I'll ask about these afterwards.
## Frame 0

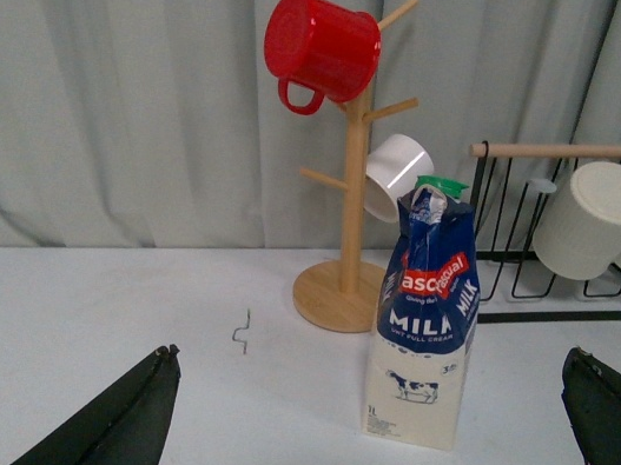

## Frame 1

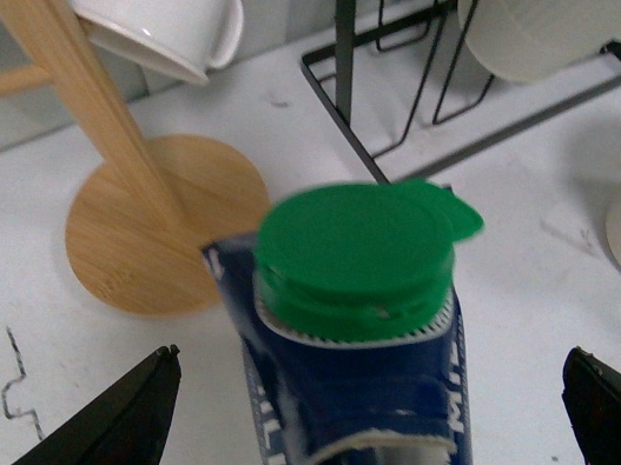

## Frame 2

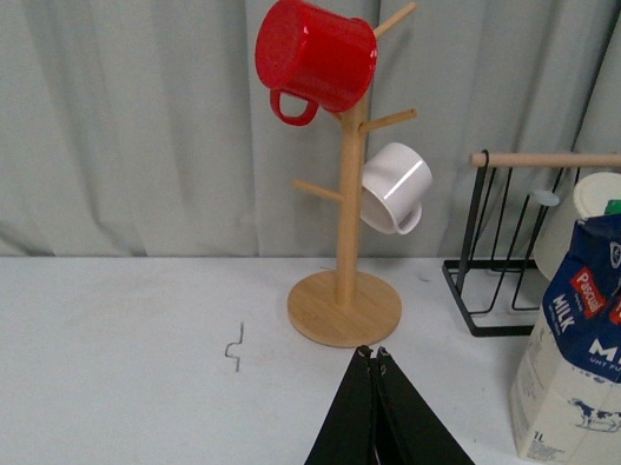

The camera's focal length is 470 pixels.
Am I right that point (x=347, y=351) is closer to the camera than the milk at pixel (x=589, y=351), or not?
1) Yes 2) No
2
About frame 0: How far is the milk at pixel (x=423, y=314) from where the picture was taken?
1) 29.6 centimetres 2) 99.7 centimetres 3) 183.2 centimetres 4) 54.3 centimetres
1
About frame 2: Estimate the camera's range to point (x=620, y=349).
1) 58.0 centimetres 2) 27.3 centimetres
2
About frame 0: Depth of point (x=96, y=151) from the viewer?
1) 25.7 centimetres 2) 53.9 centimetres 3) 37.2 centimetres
2
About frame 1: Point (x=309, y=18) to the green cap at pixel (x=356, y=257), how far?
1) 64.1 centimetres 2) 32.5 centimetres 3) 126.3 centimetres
2
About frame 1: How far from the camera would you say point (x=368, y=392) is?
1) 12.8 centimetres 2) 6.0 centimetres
2
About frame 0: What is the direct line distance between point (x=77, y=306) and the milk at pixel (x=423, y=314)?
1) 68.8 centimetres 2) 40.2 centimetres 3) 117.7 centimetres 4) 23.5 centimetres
2
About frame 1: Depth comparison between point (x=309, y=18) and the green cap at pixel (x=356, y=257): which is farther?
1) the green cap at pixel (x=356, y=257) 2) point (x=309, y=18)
2
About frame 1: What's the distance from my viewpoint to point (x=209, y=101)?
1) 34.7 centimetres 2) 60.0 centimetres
1
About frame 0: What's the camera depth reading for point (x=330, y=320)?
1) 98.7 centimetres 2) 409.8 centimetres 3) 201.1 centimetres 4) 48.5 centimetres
4
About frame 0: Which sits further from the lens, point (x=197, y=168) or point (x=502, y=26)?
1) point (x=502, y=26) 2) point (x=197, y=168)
2
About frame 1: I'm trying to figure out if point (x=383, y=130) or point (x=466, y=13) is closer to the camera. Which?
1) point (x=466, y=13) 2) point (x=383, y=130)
1
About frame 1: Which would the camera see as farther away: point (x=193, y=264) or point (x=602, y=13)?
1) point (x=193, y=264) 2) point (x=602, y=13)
1
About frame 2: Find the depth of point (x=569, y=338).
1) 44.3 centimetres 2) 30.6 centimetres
2
